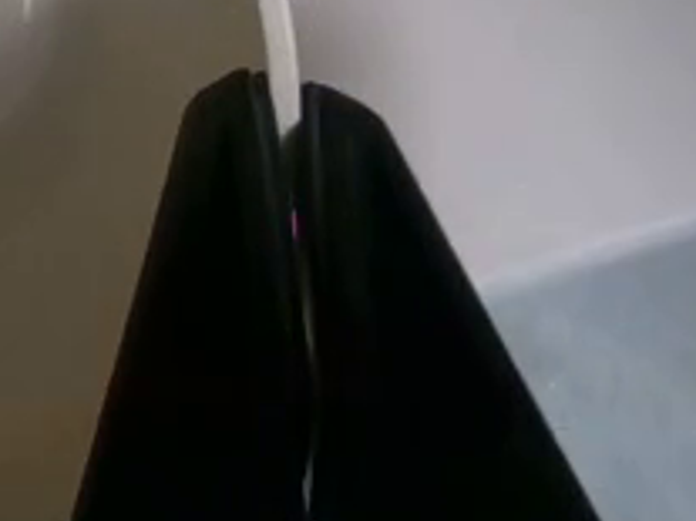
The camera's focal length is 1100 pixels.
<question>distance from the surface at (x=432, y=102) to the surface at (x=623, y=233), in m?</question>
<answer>approx 0.040m</answer>
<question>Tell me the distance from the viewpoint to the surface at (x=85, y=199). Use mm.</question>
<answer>It's 172mm away.</answer>
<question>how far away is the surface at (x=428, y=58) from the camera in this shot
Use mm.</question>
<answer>It's roughly 201mm from the lens.</answer>
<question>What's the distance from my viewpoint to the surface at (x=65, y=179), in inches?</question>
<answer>Around 6.8in.</answer>
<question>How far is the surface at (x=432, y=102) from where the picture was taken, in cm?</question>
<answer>20.1cm or so.</answer>
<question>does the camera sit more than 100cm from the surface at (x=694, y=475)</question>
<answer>No.</answer>
